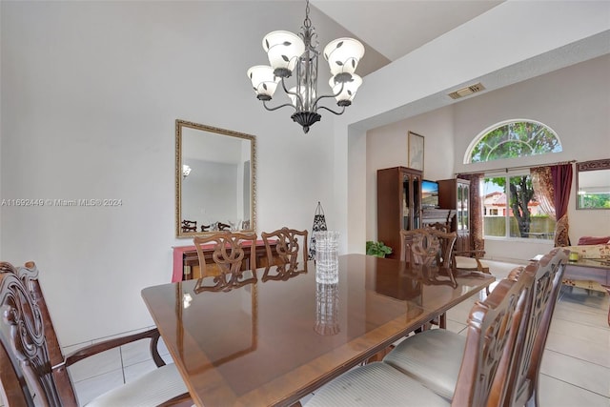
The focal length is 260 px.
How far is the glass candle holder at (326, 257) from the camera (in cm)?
147.9
